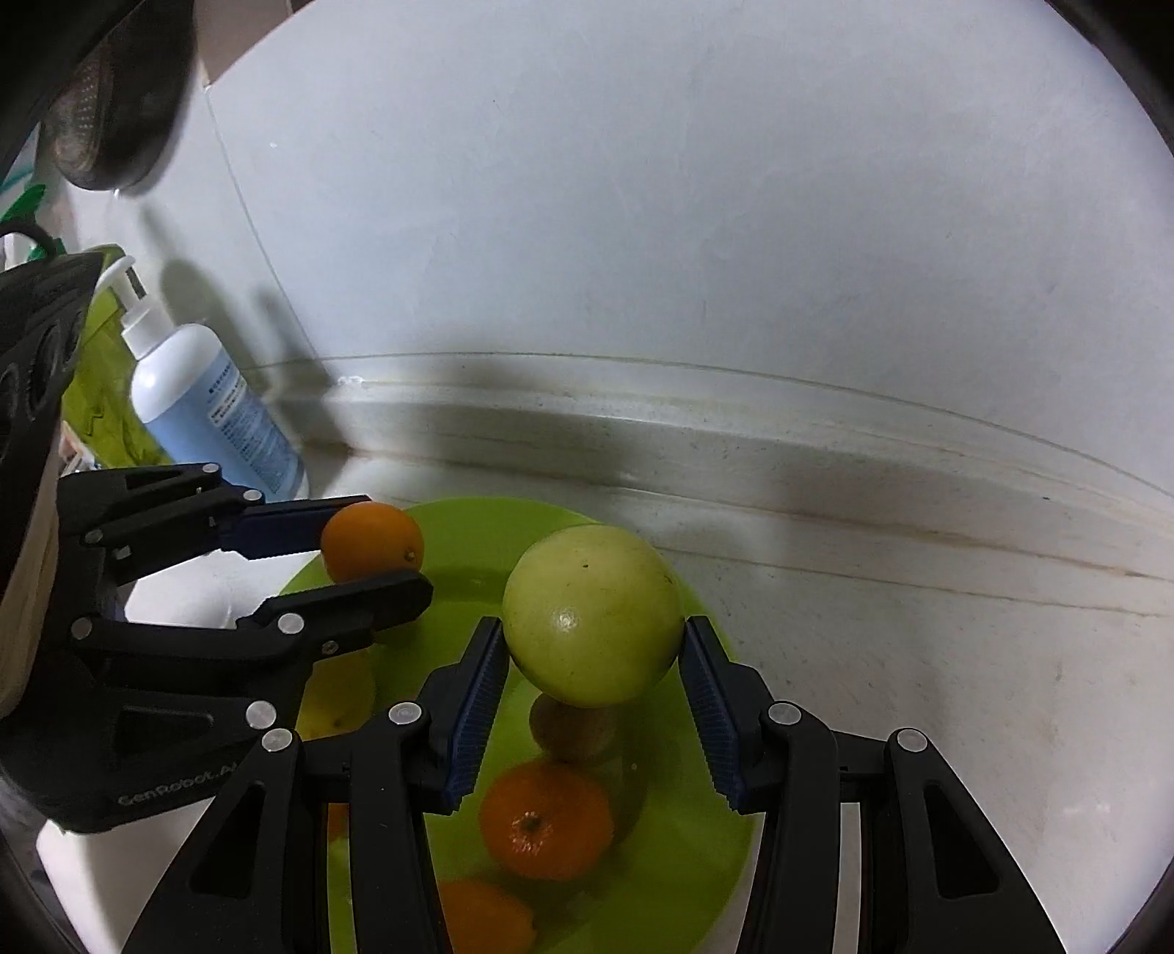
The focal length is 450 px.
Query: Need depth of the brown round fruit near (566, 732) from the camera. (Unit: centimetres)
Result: 12.3 cm
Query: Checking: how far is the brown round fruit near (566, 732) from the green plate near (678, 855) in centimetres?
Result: 5.5 cm
